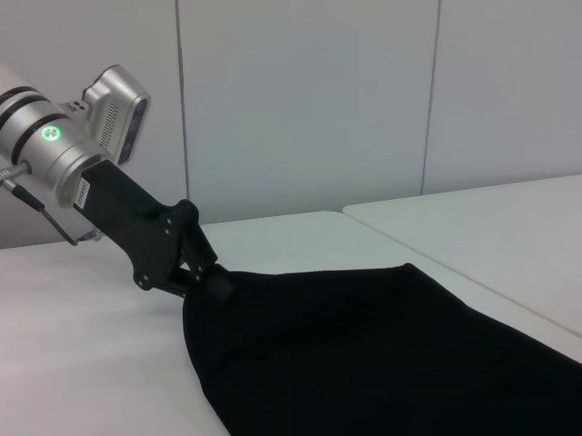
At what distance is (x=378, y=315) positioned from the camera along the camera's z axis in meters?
0.479

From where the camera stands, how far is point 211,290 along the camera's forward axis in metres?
0.449

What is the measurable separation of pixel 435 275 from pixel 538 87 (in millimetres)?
546

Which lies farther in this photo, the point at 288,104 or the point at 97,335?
the point at 288,104

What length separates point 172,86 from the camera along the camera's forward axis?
2.435 ft

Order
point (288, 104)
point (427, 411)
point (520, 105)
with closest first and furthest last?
point (427, 411), point (288, 104), point (520, 105)

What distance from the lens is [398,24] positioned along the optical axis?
32.82 inches

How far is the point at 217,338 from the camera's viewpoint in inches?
16.87

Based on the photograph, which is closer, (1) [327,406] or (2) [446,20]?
(1) [327,406]

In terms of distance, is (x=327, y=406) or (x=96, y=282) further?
(x=96, y=282)

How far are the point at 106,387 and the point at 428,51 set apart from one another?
0.695 metres

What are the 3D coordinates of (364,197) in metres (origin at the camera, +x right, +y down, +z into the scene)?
(0.110, -0.035, 0.900)

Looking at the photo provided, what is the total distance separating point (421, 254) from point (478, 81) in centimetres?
41.2

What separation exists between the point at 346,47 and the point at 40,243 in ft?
1.660

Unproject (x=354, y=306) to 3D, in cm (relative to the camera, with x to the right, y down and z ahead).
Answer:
(5.0, 7.7, 48.1)

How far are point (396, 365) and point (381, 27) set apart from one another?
573 mm

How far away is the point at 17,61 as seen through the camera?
0.668m

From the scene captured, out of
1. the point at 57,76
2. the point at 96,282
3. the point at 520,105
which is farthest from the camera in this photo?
the point at 520,105

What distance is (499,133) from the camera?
3.151 ft

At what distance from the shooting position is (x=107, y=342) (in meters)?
0.451

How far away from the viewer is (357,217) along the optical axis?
778mm

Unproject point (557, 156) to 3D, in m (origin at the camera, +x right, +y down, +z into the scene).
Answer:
(0.480, -0.115, 1.024)

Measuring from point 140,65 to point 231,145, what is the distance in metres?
0.161
